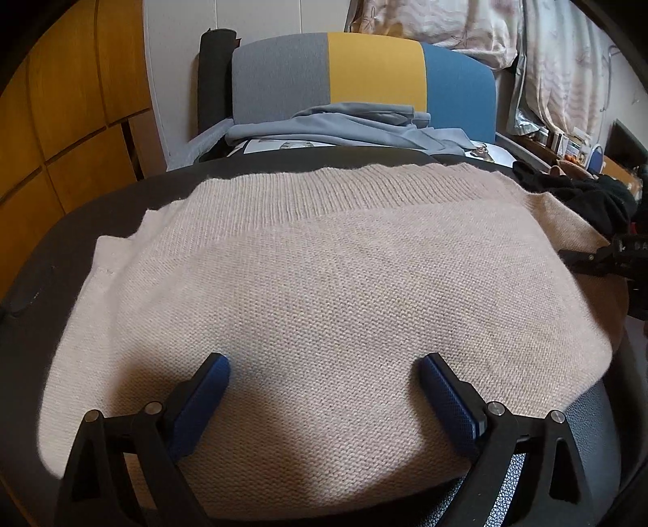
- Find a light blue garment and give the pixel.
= (344,126)
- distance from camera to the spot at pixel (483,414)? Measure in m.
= 0.061
